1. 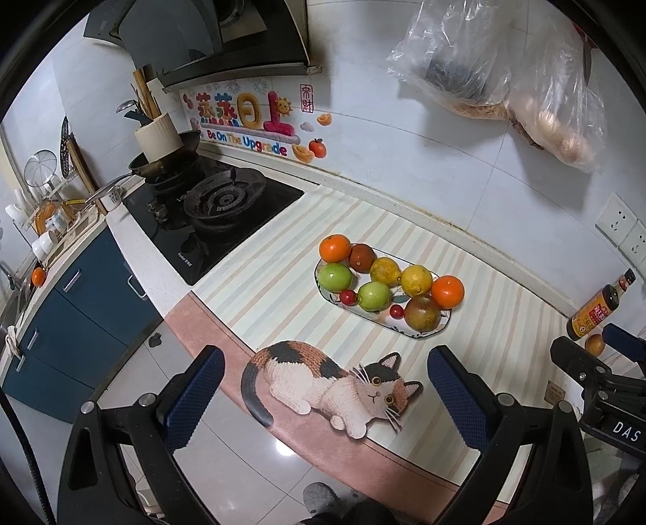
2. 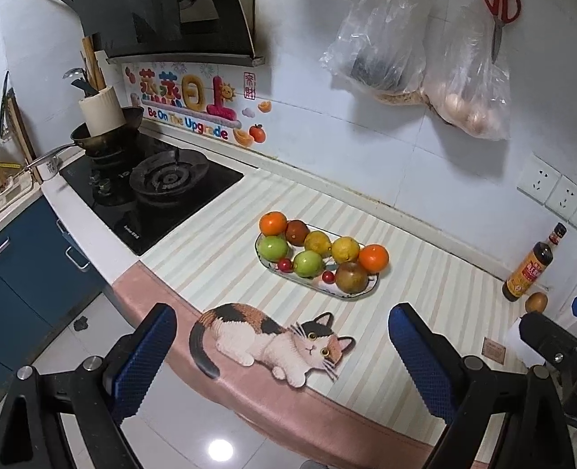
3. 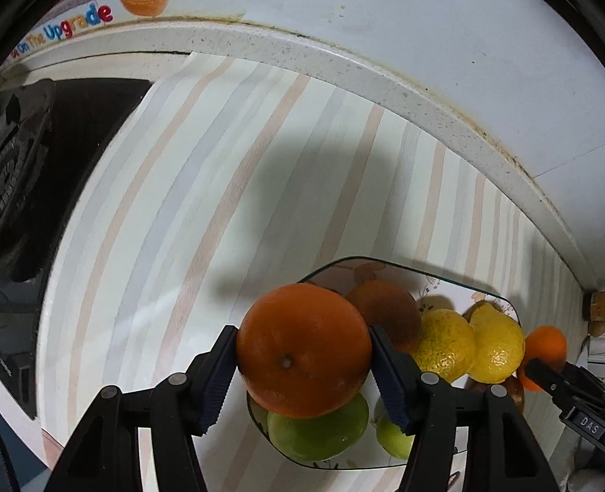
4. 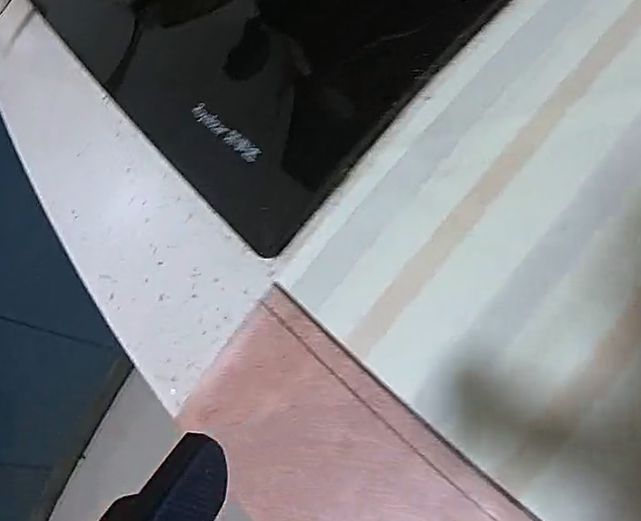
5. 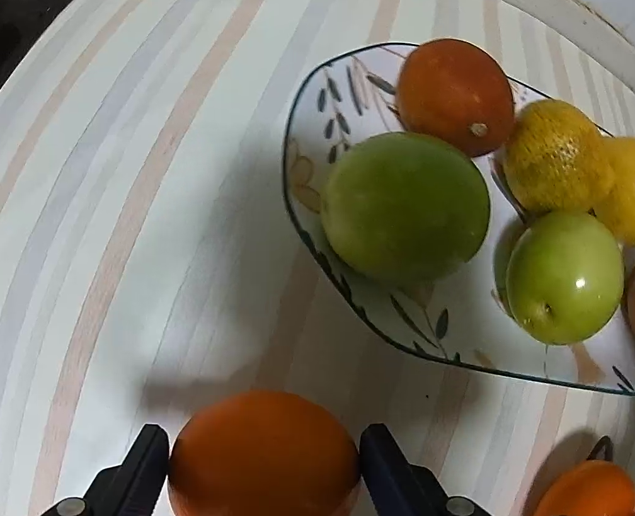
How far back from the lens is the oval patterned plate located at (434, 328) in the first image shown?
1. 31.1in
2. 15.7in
2
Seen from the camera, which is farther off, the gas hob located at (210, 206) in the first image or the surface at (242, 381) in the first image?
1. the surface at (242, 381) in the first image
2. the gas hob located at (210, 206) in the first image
2
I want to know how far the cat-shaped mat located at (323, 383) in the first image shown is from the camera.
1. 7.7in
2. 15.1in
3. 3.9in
2
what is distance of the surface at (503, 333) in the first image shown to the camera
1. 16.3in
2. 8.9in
1
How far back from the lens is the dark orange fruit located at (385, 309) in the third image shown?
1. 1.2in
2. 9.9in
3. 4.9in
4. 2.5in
3
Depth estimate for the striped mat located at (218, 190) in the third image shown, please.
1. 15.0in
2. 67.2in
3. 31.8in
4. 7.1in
4
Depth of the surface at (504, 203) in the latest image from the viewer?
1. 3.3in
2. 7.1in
2
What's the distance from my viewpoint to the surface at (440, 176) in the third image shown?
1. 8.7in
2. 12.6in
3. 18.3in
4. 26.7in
1
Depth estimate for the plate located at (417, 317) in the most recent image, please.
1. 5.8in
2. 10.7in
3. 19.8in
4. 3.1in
1
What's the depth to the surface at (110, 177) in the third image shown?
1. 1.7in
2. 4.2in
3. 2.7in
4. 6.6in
4
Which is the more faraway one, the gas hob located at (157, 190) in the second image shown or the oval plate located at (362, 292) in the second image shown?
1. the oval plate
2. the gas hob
2
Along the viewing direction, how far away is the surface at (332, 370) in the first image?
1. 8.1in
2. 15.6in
2
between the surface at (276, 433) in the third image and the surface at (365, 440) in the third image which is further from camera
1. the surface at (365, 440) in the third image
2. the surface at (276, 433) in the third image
1
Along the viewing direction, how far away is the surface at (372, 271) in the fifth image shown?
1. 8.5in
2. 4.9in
2
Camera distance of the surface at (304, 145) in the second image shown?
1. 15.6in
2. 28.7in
2
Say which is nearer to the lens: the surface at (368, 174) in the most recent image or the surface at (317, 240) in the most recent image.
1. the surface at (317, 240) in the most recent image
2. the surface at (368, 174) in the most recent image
2
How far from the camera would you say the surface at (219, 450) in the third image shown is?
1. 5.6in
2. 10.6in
1
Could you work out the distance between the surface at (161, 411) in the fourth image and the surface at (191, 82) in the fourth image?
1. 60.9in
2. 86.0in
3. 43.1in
3
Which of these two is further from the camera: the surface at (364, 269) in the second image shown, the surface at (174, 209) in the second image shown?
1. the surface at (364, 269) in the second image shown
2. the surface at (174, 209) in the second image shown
2
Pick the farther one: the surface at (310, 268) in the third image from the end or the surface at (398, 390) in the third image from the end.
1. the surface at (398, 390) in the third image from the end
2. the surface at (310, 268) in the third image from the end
2
